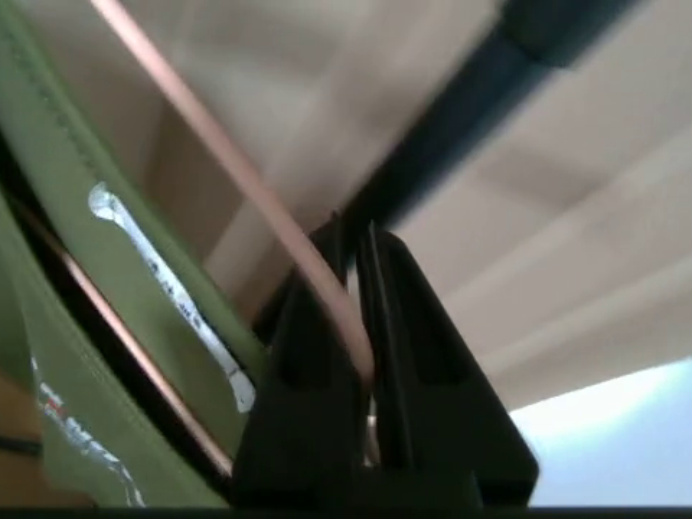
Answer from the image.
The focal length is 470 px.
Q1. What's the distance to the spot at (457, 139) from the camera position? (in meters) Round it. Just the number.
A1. 0.12

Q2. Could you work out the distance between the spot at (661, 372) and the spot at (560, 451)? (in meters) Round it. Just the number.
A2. 0.26

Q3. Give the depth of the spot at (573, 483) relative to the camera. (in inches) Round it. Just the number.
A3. 36

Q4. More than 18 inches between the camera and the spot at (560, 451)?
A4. Yes

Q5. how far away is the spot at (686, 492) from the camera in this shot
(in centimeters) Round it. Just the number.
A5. 76

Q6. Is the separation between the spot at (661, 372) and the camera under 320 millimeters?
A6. No

